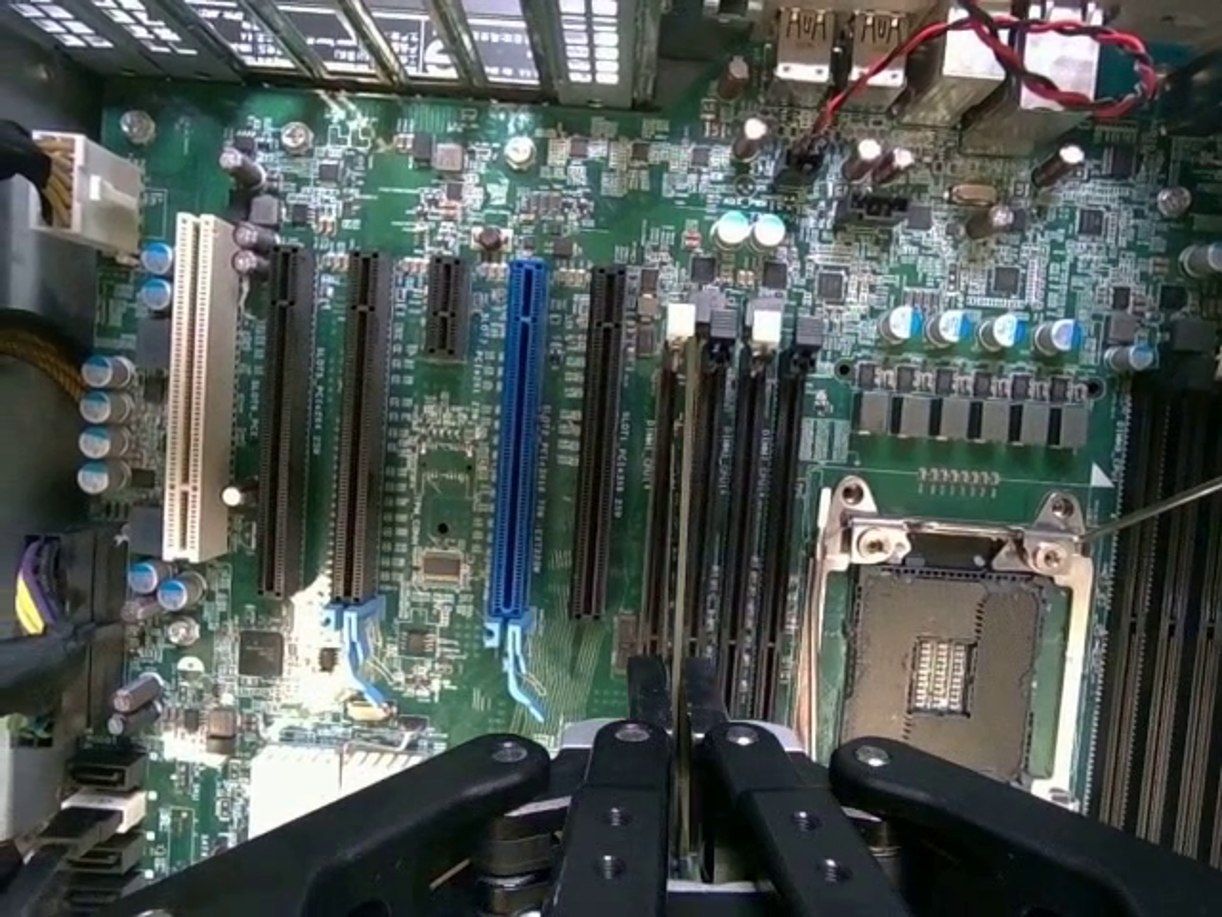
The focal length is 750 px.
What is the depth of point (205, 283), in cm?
18.0
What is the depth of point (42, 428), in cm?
18.6
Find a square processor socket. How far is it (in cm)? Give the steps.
Pixel: (946, 660)
Edge pixels: (850, 657), (1032, 680)
Span in pixels = √((1032 - 850)² + (680 - 657)²) = 183 px
Real span ≈ 4.9 cm
Distance = focal length × real span / span in pixels = 750 × 4.9 / 183 = 20.1 cm
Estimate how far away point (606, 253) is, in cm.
19.4
